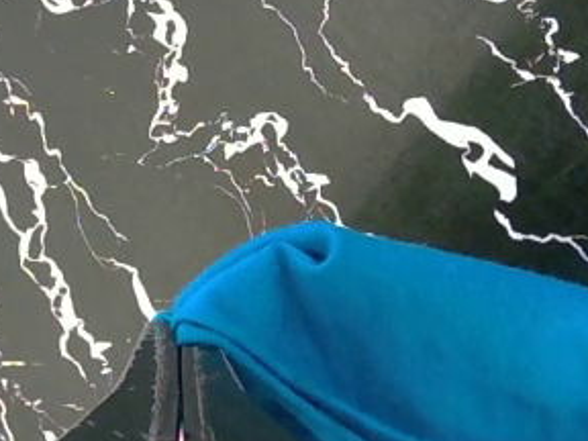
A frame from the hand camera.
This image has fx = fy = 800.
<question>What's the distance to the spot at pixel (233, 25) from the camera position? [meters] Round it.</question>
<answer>The distance between the lens and the spot at pixel (233, 25) is 0.34 m.</answer>
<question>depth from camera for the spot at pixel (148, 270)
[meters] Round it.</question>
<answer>The camera sees the spot at pixel (148, 270) at a depth of 0.36 m.</answer>
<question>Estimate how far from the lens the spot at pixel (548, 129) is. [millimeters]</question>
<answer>From where the picture was taken, the spot at pixel (548, 129) is about 275 mm away.</answer>
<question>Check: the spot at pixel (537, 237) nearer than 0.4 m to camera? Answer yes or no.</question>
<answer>yes</answer>
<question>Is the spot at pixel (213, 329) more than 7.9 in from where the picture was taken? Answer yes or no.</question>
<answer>no</answer>
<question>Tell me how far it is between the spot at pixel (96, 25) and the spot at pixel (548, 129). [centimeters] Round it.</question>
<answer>The direct distance between the spot at pixel (96, 25) and the spot at pixel (548, 129) works out to 21 cm.</answer>
